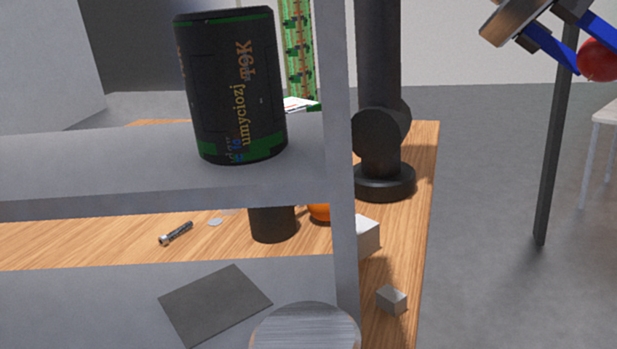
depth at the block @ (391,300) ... 42.2 cm
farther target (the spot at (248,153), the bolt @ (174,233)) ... the bolt @ (174,233)
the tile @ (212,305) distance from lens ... 43.9 cm
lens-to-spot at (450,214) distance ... 203.8 cm
